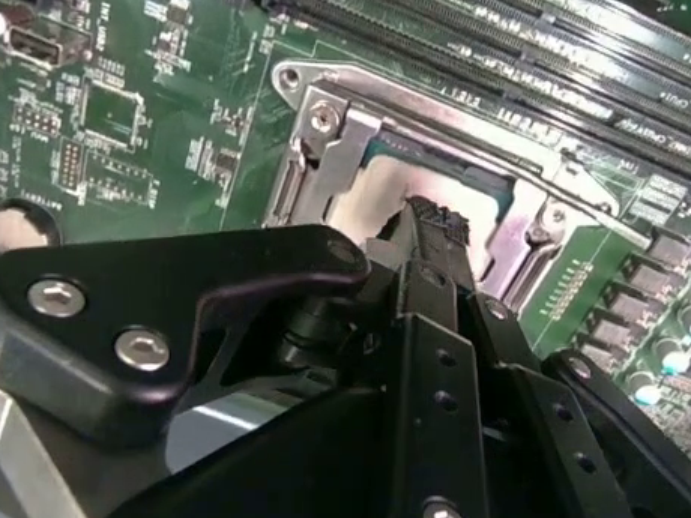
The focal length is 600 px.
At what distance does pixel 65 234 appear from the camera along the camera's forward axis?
0.196 meters

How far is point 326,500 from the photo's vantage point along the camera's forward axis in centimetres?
6.7

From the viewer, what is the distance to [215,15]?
15.7 cm

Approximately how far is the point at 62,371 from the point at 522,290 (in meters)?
0.139

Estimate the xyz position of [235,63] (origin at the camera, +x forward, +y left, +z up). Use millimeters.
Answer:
(162, 29, 52)

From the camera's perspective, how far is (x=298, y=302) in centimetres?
10.5

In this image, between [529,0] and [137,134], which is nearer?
[529,0]

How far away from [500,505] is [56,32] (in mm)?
156

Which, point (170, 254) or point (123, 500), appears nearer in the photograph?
point (123, 500)

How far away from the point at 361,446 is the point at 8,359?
4.3 cm

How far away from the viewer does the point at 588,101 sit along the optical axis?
15.0 centimetres

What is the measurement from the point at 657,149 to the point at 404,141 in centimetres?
6.7

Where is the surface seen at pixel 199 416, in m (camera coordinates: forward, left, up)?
(0.212, 0.051, -0.055)

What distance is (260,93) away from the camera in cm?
16.5

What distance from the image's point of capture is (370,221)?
0.562ft

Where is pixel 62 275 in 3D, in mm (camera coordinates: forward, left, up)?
(76, 35, -2)

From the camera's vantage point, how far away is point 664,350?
178 millimetres

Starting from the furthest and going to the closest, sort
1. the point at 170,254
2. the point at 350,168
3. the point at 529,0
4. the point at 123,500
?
the point at 350,168
the point at 529,0
the point at 170,254
the point at 123,500

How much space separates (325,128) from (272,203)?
0.094 ft

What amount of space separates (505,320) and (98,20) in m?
0.131

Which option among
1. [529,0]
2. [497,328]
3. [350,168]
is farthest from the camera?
[350,168]

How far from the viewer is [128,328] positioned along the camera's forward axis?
7.3 centimetres

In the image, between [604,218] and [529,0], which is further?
[604,218]
